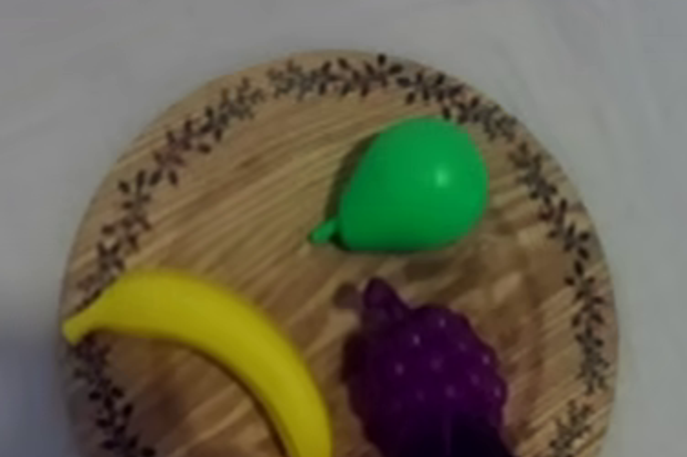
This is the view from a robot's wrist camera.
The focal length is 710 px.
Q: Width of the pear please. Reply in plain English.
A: About 8.1cm, judging by the image.
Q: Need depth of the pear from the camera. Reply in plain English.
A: Its depth is about 36.6cm.
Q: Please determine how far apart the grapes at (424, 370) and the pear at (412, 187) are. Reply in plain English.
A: About 9.5cm apart.
